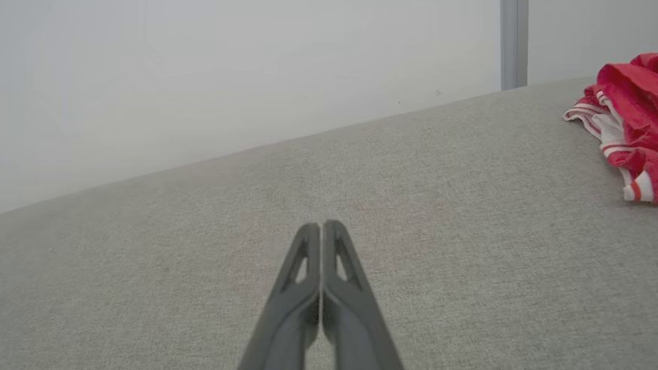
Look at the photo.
Prompt: How far apart, point to point, are point 100,119 and point 345,26, in centimeters?
Response: The vector from point 100,119 to point 345,26 has a length of 45.0 centimetres.

Prompt: Could you figure out which of point 217,220 and point 15,101 is farther away?
Response: Between point 217,220 and point 15,101, the more distant from the lens is point 15,101.

Prompt: Please report the distance between the lens and point 100,119. Report lengths in centimeters.
Response: The depth of point 100,119 is 62.9 centimetres.

